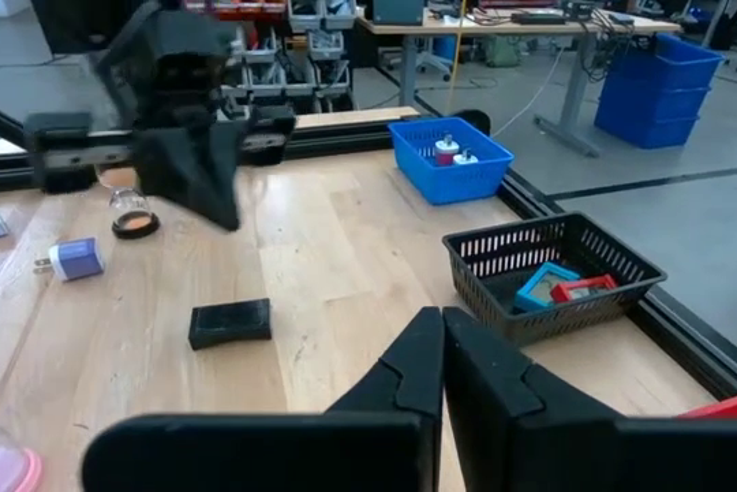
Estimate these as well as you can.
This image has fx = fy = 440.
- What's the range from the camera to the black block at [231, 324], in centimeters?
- About 34.6cm.
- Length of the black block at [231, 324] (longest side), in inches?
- Roughly 2.4in at its longest.
